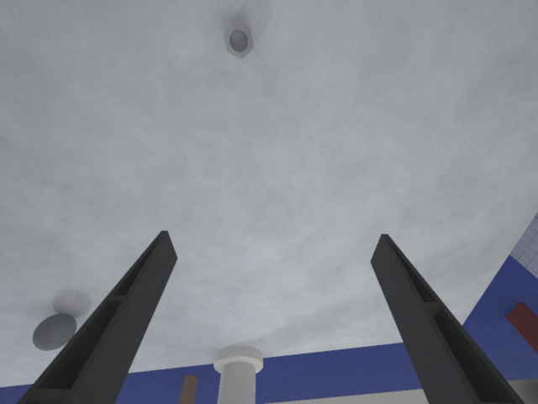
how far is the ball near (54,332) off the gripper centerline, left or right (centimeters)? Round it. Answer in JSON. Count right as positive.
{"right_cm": -28}
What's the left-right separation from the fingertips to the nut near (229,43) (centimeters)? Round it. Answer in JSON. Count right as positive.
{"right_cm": -3}
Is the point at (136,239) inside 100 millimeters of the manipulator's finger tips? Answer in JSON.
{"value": false}
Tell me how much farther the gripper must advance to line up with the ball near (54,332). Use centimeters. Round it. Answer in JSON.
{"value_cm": 6}
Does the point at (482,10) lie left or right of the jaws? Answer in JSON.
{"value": "right"}
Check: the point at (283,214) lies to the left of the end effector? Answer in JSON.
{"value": false}
